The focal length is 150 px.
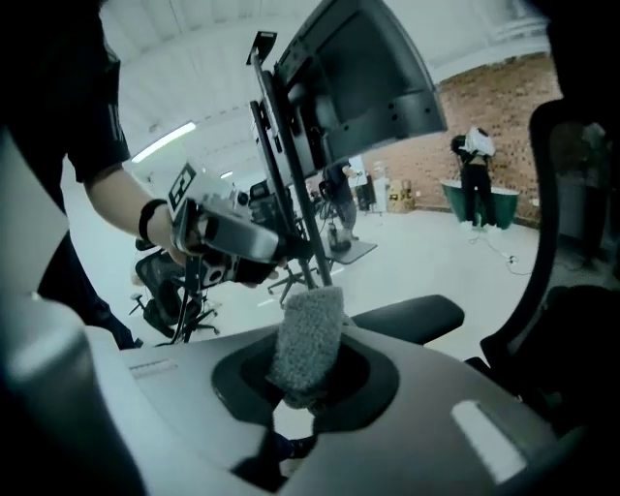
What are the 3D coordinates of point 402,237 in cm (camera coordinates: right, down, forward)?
(141.4, -16.7, 205.2)

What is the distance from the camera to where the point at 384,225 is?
108.85 inches

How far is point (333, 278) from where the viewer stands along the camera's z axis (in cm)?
163.9

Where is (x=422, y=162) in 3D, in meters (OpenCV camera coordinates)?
(2.395, -1.855, 2.418)

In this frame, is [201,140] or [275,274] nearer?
[275,274]

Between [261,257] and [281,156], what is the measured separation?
31.61 inches

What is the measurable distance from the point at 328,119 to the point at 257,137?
0.572m

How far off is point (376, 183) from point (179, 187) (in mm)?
4263

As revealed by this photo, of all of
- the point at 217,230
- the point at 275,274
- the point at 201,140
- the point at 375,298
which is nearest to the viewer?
the point at 217,230

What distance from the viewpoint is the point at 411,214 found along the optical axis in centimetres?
290.6

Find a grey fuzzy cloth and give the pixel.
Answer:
(308, 339)

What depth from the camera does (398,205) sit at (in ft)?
10.443

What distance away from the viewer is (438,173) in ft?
7.265

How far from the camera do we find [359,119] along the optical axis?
12.69 inches

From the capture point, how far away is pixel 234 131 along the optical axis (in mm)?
2809

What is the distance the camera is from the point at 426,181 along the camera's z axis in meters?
2.542

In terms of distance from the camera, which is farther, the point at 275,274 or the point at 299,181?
the point at 299,181

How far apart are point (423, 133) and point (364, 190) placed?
13.297ft
